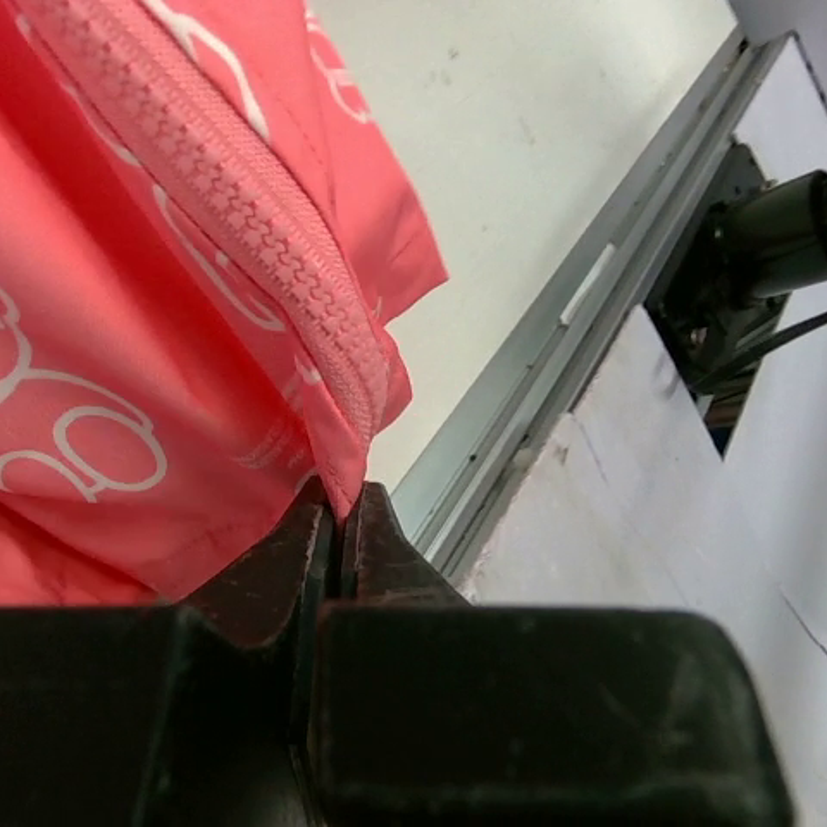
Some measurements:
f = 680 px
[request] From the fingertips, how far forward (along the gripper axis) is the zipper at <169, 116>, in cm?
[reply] 0.8 cm
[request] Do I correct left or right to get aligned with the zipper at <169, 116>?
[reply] left
